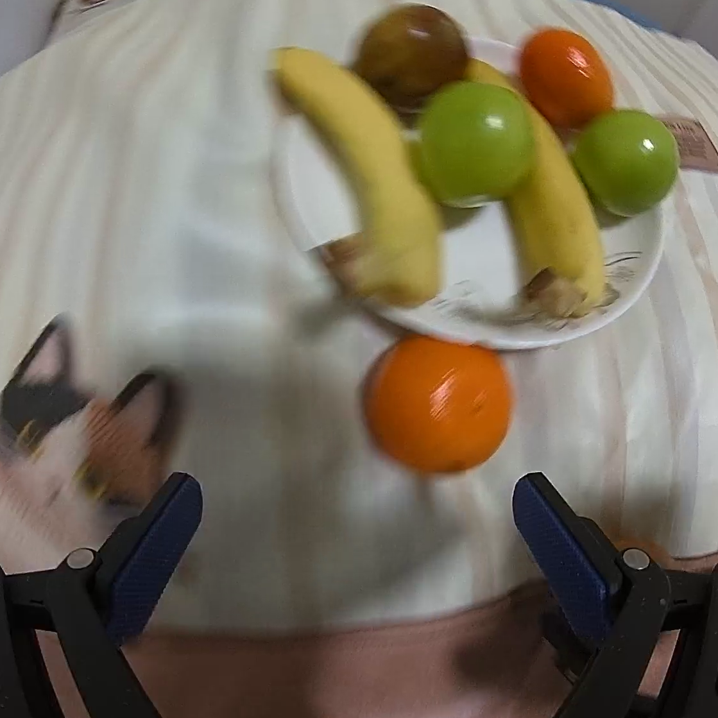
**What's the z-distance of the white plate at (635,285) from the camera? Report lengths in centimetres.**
Around 15.2 centimetres

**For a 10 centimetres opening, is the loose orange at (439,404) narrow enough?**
Yep

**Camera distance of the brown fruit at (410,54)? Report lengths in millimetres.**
Around 141 millimetres

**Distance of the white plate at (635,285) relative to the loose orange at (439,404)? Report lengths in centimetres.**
Around 11.6 centimetres

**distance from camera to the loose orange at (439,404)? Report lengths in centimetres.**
Around 14.1 centimetres

